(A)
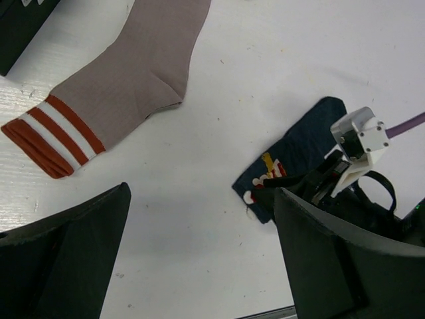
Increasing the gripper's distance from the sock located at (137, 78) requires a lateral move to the right.
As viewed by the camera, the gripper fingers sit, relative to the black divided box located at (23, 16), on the right.
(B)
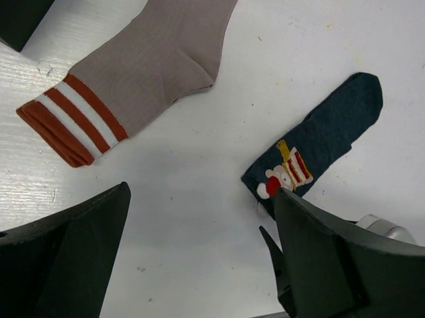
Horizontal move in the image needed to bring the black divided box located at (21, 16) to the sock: right.
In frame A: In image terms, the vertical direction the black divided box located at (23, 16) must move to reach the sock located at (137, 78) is down.
